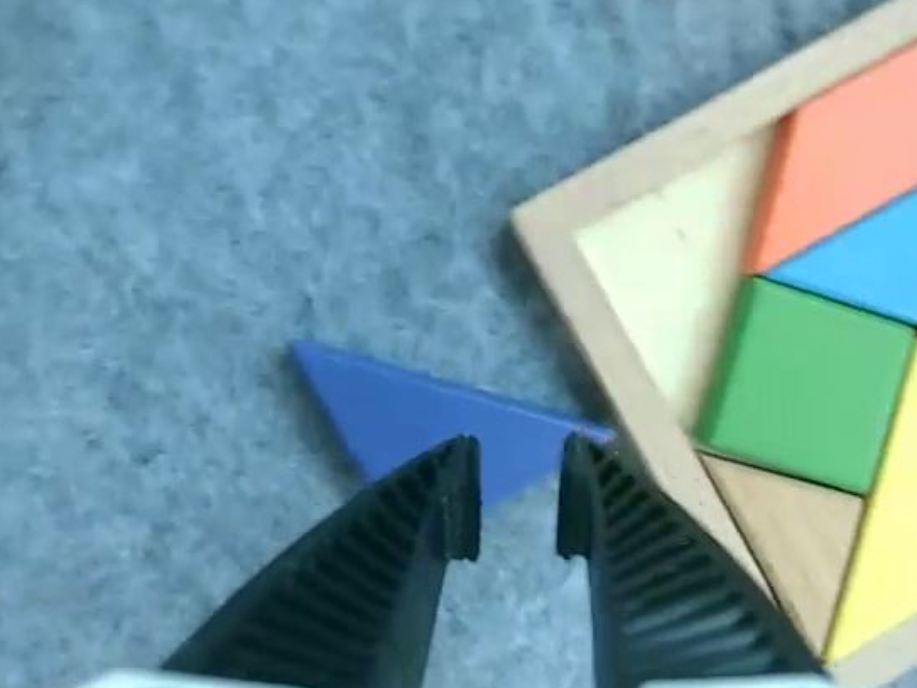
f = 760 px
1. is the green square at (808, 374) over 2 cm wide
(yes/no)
yes
